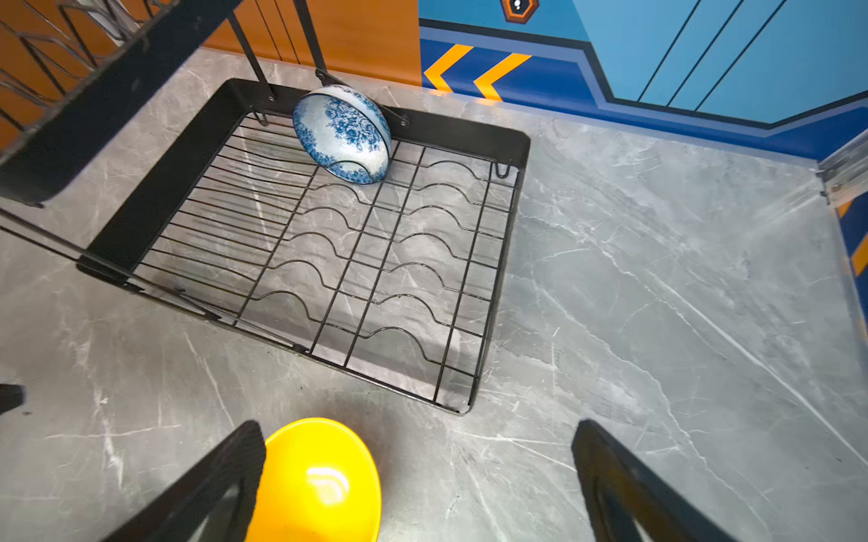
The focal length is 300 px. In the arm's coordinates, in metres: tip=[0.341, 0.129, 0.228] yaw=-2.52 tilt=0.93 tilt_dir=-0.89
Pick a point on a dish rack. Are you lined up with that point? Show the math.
Dish rack: pixel (155, 192)
Going straight down, the gripper lands at: (436, 428)
Gap right in the picture ≈ -0.321 m
Gap up in the picture ≈ 0.231 m
Picture right, in the arm's axes = (cos(yaw), sin(yaw)) = (cos(-2.52), sin(-2.52)) = (-0.813, -0.582)
Picture up, in the arm's axes = (-sin(yaw), cos(yaw)) = (0.582, -0.813)
Move = gap right × picture right + gap up × picture up = -0.321 × (-0.813, -0.582) + 0.231 × (0.582, -0.813) = (0.395, -0.001) m
Target = tip + move = (0.341, 0.129) + (0.395, -0.001) = (0.736, 0.128) m
Length of the move = √(0.395² + (-0.001)²) = 0.395 m
Lined up (within 0.02 m)? 0.395 ≥ 0.02, so no
